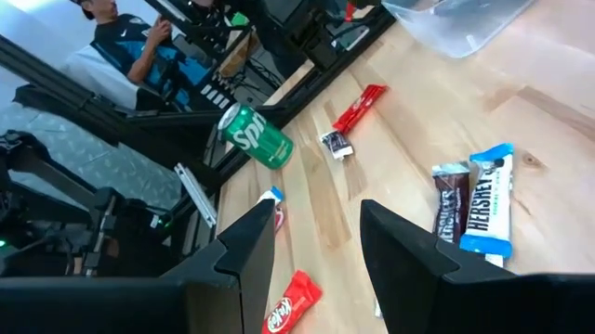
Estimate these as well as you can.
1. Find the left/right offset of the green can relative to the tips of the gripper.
I'd say 0.074 m to the left.
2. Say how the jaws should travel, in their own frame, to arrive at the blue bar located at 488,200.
The gripper should go 0.136 m to the right, 0.050 m down and 0.110 m forward.
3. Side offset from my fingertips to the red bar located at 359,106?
Around 0.079 m to the right.
